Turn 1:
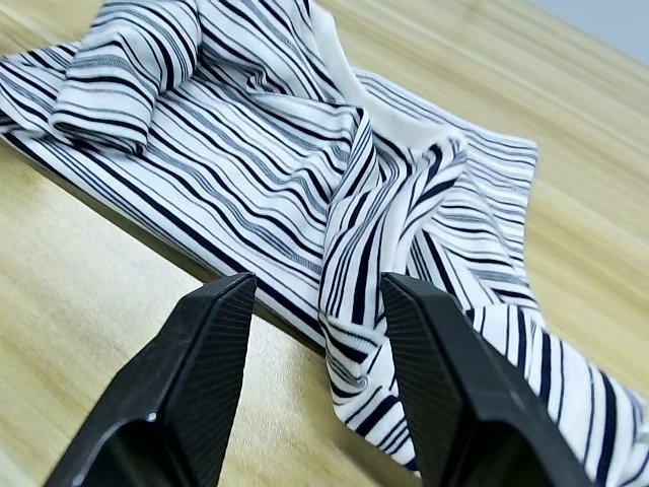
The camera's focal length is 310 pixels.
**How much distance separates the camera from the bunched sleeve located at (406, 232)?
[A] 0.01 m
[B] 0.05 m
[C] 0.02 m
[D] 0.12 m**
[D]

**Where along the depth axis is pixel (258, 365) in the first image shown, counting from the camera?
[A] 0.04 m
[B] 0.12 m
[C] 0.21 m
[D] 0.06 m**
[B]

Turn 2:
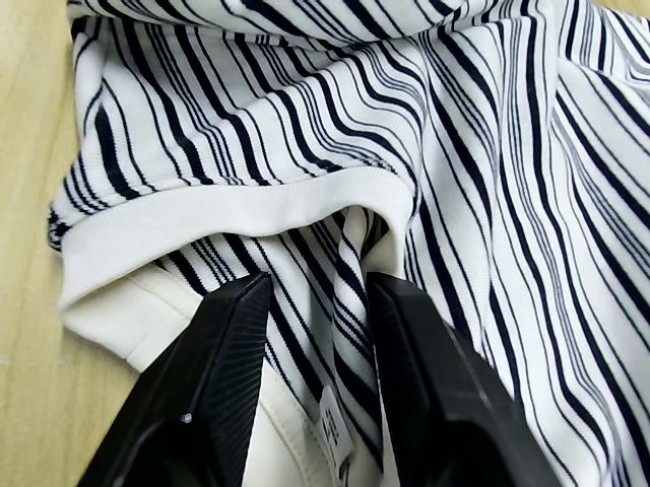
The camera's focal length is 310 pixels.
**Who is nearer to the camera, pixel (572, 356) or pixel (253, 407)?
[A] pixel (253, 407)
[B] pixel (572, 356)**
[A]

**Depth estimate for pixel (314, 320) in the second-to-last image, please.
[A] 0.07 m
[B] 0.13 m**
[B]

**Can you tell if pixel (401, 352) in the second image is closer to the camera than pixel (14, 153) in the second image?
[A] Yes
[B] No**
[A]

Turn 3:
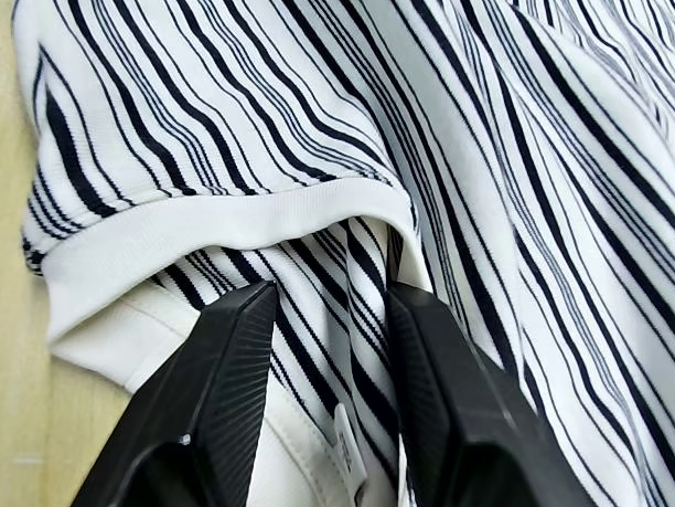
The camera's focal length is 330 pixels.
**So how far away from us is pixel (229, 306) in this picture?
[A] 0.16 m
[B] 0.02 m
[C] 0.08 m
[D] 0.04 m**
[C]

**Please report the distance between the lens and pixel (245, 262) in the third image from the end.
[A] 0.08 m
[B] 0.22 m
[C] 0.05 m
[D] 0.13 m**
[D]

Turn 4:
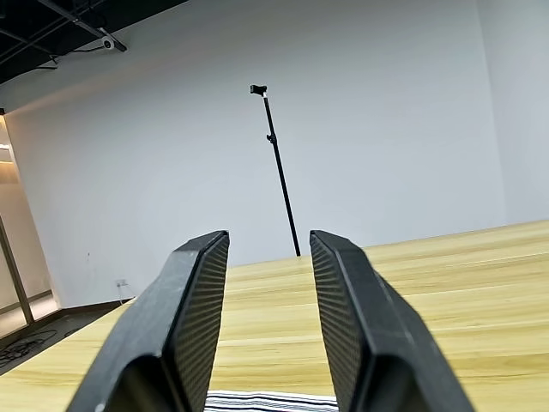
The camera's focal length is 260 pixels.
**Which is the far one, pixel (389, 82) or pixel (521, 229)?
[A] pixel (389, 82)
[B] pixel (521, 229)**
[A]

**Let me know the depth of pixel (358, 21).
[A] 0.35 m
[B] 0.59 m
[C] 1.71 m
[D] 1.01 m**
[C]

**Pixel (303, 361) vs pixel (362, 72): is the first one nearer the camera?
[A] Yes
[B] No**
[A]

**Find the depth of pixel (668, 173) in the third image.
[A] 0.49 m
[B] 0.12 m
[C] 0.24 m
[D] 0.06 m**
[B]

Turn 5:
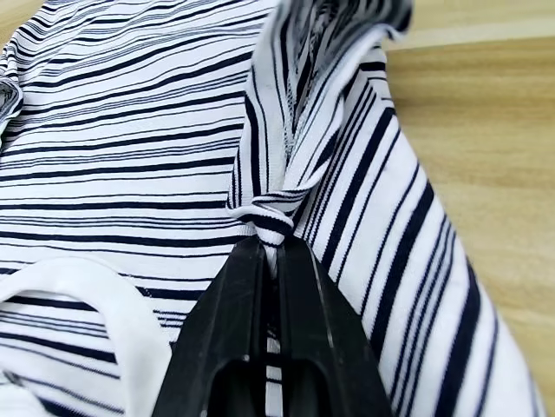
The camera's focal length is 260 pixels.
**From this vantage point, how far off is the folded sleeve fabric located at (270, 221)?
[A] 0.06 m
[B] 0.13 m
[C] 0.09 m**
[C]

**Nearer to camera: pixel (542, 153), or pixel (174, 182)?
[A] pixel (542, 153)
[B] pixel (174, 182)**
[A]

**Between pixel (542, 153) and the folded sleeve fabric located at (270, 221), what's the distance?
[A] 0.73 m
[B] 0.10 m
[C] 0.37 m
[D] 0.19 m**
[B]

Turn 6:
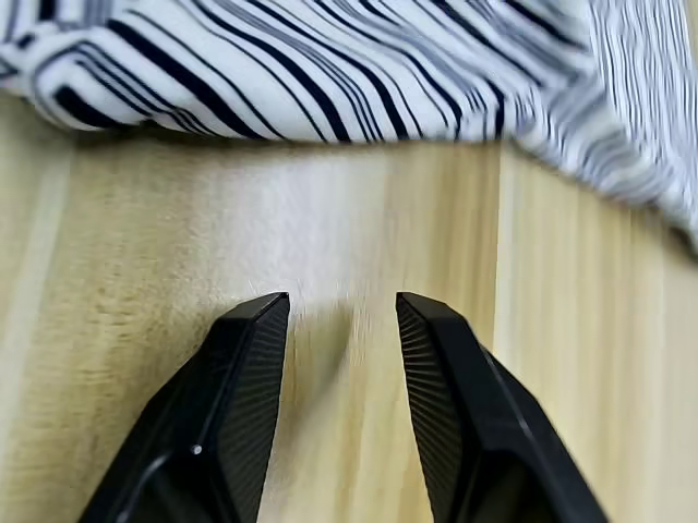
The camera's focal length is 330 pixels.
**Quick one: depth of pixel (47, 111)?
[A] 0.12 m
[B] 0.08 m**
[B]

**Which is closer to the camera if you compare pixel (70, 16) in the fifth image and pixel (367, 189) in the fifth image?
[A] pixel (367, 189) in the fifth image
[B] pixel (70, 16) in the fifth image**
[A]

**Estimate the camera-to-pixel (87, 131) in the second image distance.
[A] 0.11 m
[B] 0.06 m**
[A]

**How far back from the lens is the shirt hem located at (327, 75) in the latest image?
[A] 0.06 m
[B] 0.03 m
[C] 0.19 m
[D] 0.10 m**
[D]

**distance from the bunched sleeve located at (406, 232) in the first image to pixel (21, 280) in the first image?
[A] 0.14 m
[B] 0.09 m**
[A]

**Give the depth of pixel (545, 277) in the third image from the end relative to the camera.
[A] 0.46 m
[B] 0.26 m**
[A]

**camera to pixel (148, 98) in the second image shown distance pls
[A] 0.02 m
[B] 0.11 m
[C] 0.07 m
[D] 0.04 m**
[B]

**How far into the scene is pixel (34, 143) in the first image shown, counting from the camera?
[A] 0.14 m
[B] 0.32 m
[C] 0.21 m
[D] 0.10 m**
[A]

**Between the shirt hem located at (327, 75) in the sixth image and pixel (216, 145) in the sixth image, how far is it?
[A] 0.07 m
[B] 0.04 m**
[B]

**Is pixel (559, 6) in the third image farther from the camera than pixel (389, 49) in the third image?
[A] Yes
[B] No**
[A]

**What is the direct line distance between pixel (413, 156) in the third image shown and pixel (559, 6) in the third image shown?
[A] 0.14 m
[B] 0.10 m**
[A]

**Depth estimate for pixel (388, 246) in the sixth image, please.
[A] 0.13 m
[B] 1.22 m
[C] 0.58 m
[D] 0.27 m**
[A]

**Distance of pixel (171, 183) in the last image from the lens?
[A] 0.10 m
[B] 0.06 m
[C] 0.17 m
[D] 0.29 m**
[A]

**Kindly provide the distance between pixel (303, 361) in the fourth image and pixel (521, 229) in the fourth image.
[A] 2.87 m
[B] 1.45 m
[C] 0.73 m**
[C]

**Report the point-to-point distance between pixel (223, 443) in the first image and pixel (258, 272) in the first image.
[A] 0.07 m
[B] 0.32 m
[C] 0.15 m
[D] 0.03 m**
[A]

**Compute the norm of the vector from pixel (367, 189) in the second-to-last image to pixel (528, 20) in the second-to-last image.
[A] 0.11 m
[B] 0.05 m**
[A]

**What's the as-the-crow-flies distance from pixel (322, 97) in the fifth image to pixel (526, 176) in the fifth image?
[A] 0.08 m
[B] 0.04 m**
[A]

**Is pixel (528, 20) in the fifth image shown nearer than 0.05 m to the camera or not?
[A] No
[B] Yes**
[A]

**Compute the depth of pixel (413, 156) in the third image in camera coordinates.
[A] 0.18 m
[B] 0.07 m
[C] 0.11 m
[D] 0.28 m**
[C]

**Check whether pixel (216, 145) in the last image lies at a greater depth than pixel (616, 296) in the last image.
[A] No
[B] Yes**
[A]

